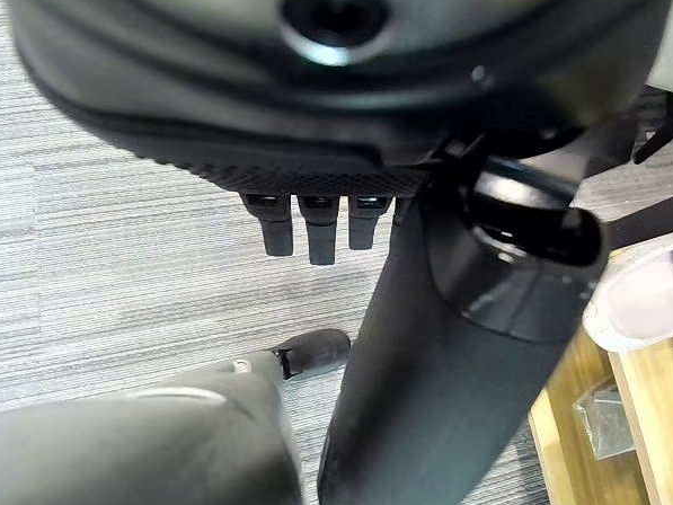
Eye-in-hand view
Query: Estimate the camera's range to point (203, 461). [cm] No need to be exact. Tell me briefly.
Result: Along the camera's viewing axis, point (203, 461) is 8 centimeters out.
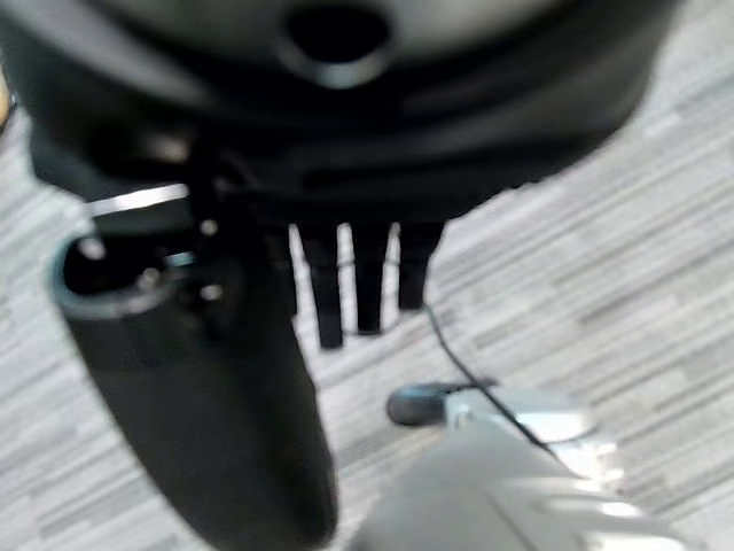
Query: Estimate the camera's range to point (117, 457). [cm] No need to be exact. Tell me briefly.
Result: Along the camera's viewing axis, point (117, 457) is 68 centimeters out.
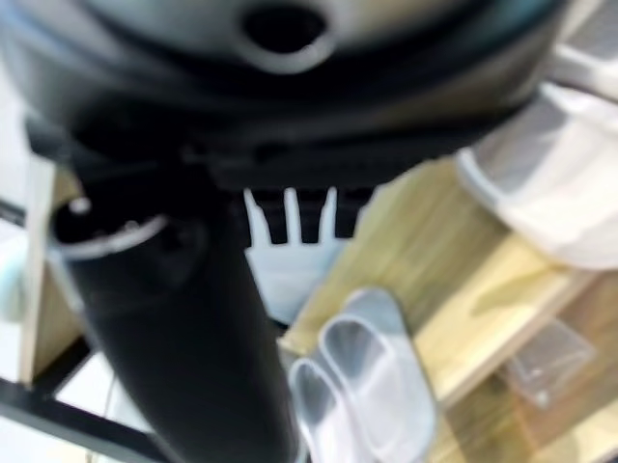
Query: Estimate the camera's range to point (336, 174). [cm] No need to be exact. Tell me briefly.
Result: Along the camera's viewing axis, point (336, 174) is 7 centimeters out.
